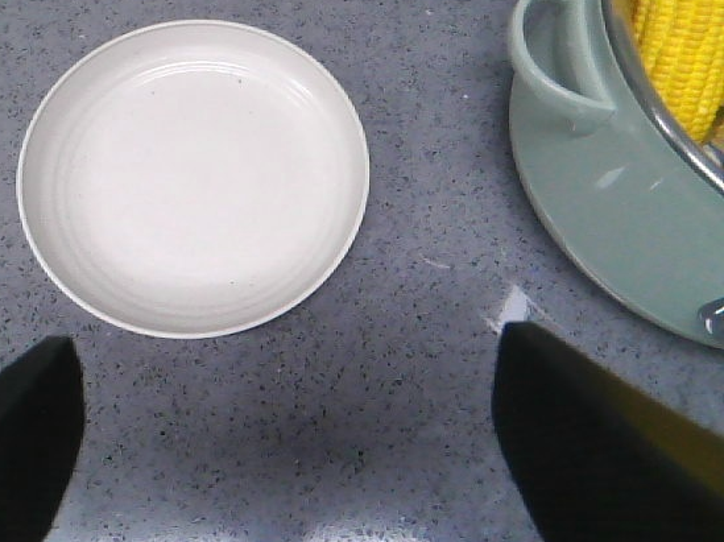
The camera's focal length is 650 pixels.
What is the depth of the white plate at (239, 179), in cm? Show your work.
Actual span ≈ 19.2 cm
Endpoints: (17, 179), (368, 179)
Apparent span = 368 - 17 = 351 px
Depth = focal length × actual span / apparent span = 650 × 19.2 / 351 = 35.6 cm
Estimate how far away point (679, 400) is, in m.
0.351
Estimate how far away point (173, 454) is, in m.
0.333
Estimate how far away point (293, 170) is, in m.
0.385
